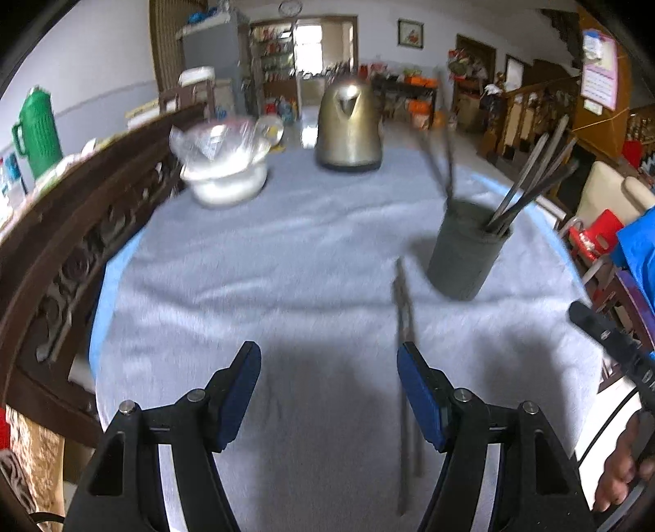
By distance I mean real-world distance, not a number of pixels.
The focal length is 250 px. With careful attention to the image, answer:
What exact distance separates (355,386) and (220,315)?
16.4 cm

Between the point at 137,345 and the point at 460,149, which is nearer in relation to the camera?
the point at 137,345

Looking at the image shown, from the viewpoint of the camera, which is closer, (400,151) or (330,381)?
(330,381)

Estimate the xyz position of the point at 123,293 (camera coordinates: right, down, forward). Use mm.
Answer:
(-302, 18, 282)

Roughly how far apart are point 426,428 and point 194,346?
0.800ft

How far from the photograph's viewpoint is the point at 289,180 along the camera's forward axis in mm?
495

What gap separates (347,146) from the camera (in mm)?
461

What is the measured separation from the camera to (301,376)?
21.9 centimetres

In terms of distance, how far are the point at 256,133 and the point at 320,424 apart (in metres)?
0.459

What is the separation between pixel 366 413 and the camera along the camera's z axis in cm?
19.3

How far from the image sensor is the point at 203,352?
0.767ft

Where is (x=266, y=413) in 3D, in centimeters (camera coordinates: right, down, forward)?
(-5.3, 11.6, 19.4)

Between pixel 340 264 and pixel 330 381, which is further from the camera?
pixel 340 264

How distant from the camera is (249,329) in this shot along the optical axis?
0.824ft

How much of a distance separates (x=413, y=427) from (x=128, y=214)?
1.942 feet

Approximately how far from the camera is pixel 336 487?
0.489 ft

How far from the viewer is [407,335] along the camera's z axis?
0.242m

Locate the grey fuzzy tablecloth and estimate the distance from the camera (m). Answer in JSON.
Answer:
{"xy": [287, 254], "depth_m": 0.333}
